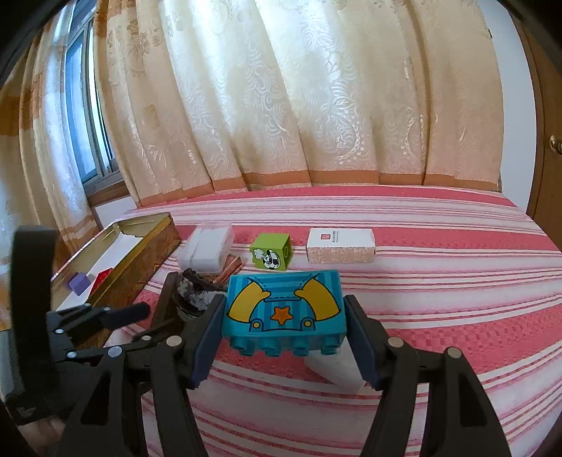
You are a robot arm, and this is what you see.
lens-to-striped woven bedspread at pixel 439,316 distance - 15.3 centimeters
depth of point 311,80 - 33.7 centimeters
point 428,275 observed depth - 19.9 centimeters
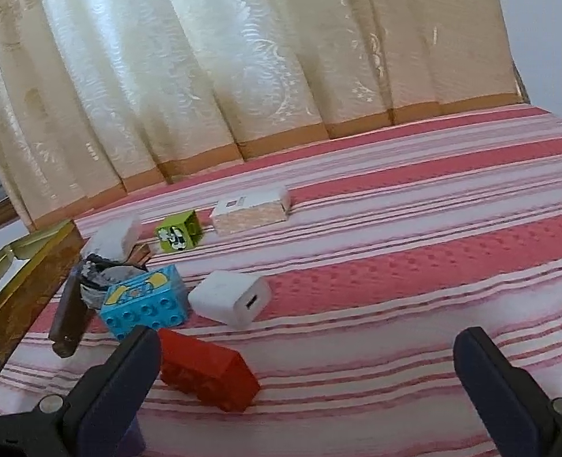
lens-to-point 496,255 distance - 20.9 centimeters
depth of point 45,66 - 51.3 centimeters
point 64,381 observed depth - 22.0 centimeters
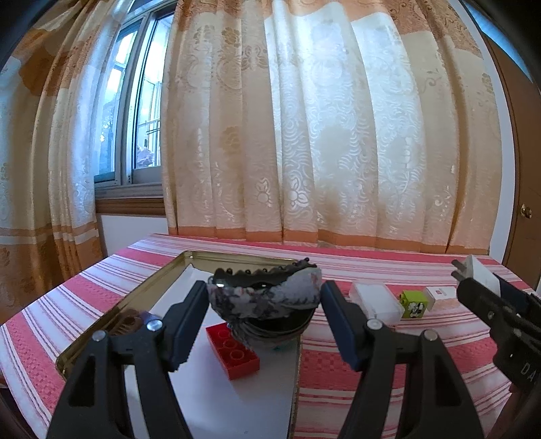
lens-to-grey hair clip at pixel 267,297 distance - 10.2 centimeters
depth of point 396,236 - 47.4 centimeters
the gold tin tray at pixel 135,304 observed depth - 20.6 centimeters
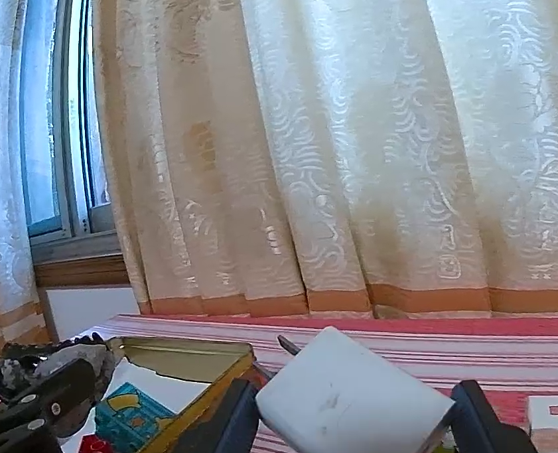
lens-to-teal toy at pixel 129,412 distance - 24.9 centimeters
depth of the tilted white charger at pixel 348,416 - 9.8 centimeters
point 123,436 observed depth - 23.4 centimeters
